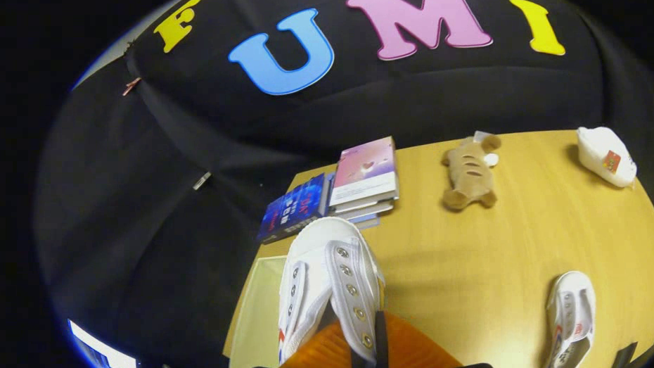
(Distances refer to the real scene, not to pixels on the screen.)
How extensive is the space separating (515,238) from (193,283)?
3.649 feet

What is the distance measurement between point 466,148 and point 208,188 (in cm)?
104.0

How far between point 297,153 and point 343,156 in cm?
29.6

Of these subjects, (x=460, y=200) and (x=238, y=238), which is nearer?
(x=460, y=200)

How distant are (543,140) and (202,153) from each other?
50.33 inches

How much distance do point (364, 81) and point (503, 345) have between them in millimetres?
788

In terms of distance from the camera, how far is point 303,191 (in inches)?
26.54

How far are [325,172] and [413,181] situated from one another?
36.9 centimetres

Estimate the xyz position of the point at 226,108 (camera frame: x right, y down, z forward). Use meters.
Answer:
(-0.395, -0.346, 0.790)

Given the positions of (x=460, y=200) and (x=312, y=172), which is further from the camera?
(x=312, y=172)

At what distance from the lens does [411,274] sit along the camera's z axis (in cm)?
37.8

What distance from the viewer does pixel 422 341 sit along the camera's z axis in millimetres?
78

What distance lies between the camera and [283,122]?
801mm

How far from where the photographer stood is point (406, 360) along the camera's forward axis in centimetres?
6.4

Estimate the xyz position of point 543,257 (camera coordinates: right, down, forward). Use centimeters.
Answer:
(36.8, 12.8, 24.4)

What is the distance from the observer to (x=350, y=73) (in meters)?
0.615

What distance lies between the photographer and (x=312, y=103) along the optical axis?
0.720 metres

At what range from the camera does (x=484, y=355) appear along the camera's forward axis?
192 mm

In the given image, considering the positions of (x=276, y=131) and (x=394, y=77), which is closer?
(x=394, y=77)

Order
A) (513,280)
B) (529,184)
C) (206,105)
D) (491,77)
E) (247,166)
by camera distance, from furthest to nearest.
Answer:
(247,166), (206,105), (491,77), (529,184), (513,280)

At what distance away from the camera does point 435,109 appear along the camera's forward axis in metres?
0.624

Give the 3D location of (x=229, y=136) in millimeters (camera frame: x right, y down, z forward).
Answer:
(-413, -241, 896)

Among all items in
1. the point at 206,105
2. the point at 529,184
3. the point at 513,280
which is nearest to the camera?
the point at 513,280
